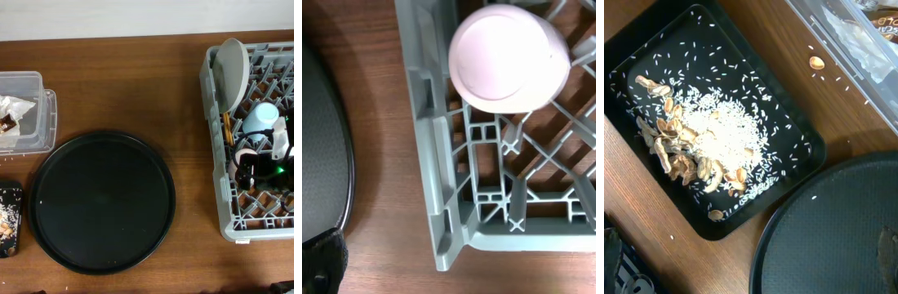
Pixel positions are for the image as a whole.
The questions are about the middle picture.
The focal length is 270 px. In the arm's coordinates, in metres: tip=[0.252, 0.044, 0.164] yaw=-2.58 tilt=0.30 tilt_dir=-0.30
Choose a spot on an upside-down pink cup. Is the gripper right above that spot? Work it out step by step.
Upside-down pink cup: pixel (508, 57)
Spot straight below the gripper: (506, 148)
Error right in the picture ≈ 0.006 m
Error up in the picture ≈ 0.072 m
Picture right, in the arm's axes = (cos(yaw), sin(yaw)) = (cos(-2.58), sin(-2.58)) = (-0.846, -0.533)
Picture up, in the arm's axes = (-sin(yaw), cos(yaw)) = (0.533, -0.846)
Move = error right × picture right + error up × picture up = 0.006 × (-0.846, -0.533) + 0.072 × (0.533, -0.846) = (0.033, -0.064) m
New position = tip + move = (0.252, 0.044) + (0.033, -0.064) = (0.285, -0.020) m
Distance to move = √(0.033² + (-0.064)²) = 0.072 m
Lined up (within 0.02 m)? 0.072 ≥ 0.02, so no
